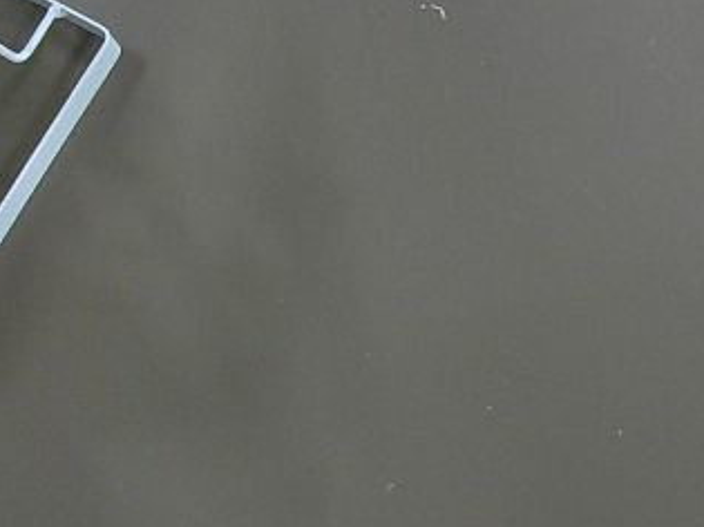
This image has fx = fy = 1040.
camera to the spot at column 23, row 94 distance pls
Give it in cm. Use a full sentence.
The distance from the camera to the spot at column 23, row 94 is 42 cm.
Judging from the image, how far is the spot at column 454, row 126 from the spot at column 88, row 278? Give it in cm. Use a full sentence.
The estimated distance from the spot at column 88, row 278 to the spot at column 454, row 126 is 15 cm.
Any idea how far the spot at column 318, row 199 is from the spot at column 217, row 14? Give it in cm. Use a full sentence.
Between the spot at column 318, row 199 and the spot at column 217, row 14, the distance is 9 cm.
depth from camera for the spot at column 401, row 391
Give it in cm. Use a full sentence.
The scene depth at the spot at column 401, row 391 is 39 cm.
Give me the depth of the spot at column 506, row 465. Give it in cm. Use a full sentence.
The distance between the lens and the spot at column 506, row 465 is 38 cm.
I'd like to know the distance between the spot at column 23, row 94 and the spot at column 506, row 465. Give it in cm. Use a full sentence.
The Euclidean distance from the spot at column 23, row 94 to the spot at column 506, row 465 measures 24 cm.
Tell me the distance between the camera and the spot at column 318, row 199. Give it in cm. Use a full sentence.
From the viewpoint of this photo, the spot at column 318, row 199 is 40 cm away.
